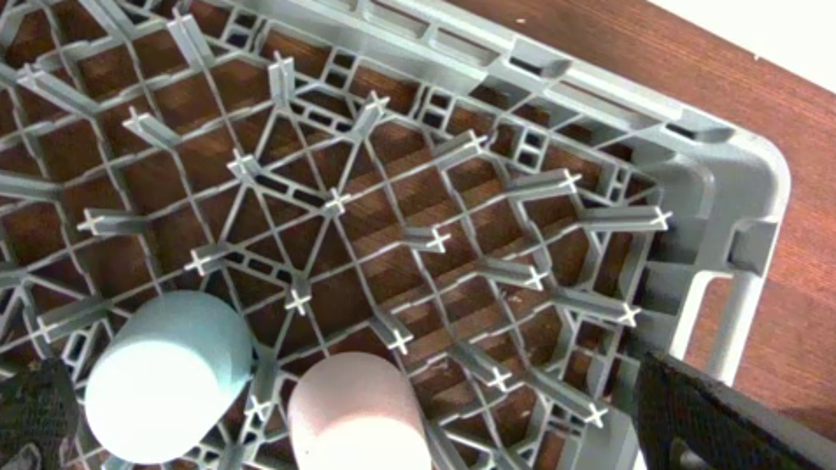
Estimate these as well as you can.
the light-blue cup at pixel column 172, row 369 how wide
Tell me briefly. The light-blue cup at pixel column 172, row 369: about 5.9 cm.
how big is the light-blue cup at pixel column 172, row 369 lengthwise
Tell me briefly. 9.6 cm end to end.
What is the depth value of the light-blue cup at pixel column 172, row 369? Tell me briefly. Roughly 25.0 cm.
